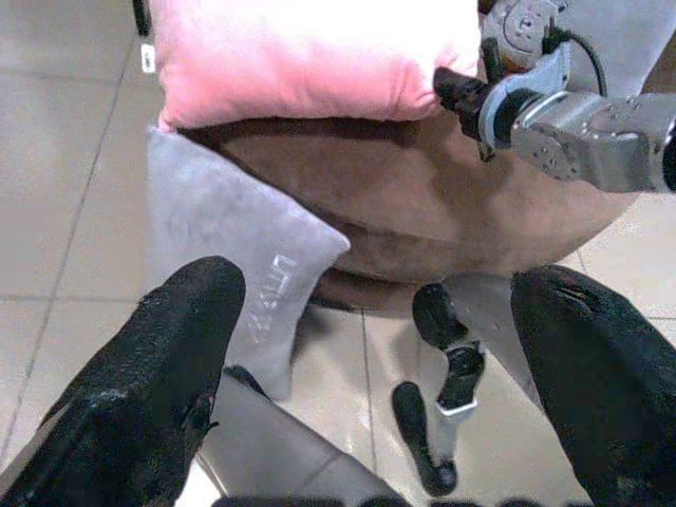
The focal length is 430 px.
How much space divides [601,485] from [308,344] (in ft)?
2.474

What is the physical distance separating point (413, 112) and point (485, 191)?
0.131 m

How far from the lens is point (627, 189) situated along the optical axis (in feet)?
1.011

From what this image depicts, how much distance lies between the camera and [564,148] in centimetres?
33.6

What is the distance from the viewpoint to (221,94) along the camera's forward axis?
0.486 meters

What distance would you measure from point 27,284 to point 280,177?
559 mm

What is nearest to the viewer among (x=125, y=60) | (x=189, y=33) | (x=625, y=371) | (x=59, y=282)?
(x=625, y=371)

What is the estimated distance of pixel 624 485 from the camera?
0.067 m

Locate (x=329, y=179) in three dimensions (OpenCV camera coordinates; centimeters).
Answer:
(-1.8, -9.1, 52.6)

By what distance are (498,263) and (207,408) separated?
0.563 metres

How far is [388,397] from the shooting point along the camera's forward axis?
79.1 centimetres

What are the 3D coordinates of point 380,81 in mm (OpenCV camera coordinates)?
(39, -182, 456)

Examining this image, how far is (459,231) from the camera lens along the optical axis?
0.537 meters

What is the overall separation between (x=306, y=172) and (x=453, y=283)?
0.797ft

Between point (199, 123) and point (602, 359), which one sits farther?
point (199, 123)

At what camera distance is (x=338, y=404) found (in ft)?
2.530

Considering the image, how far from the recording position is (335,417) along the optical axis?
759 mm

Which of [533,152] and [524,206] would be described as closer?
[533,152]

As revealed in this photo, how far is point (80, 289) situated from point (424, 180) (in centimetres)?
64.8

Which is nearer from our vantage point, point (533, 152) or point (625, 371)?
point (625, 371)

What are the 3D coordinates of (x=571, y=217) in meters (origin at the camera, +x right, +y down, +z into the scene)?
(0.290, -0.046, 0.544)

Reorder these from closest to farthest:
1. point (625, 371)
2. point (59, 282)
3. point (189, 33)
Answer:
point (625, 371), point (189, 33), point (59, 282)

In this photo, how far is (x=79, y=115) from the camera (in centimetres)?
94.3
